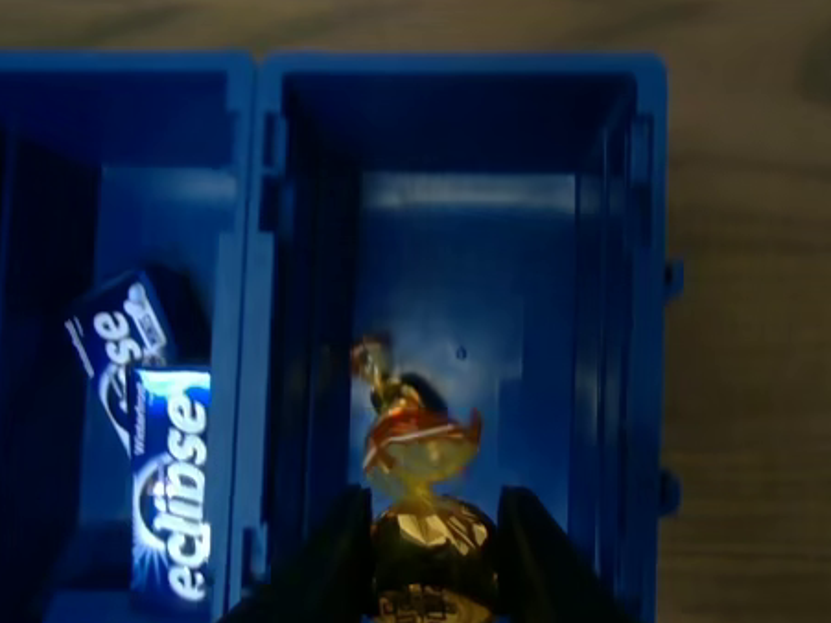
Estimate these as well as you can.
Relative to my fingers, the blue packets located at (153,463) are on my left.
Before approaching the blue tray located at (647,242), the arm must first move 4.7 cm right and 1.8 cm up.
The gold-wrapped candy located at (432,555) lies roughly 1.7 cm from the fingertips.
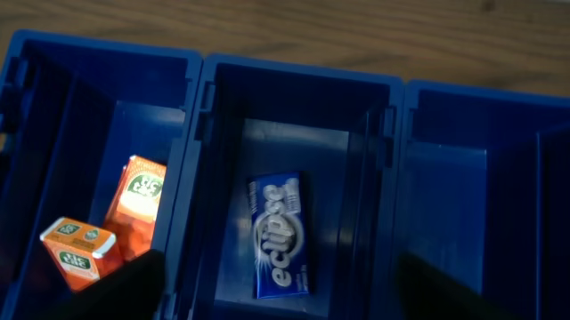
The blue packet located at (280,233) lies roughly 8.6 cm from the fingertips.
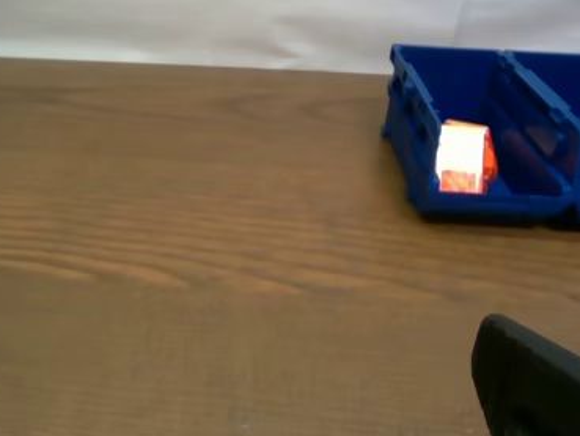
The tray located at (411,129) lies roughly 34.1 cm from the fingertips.
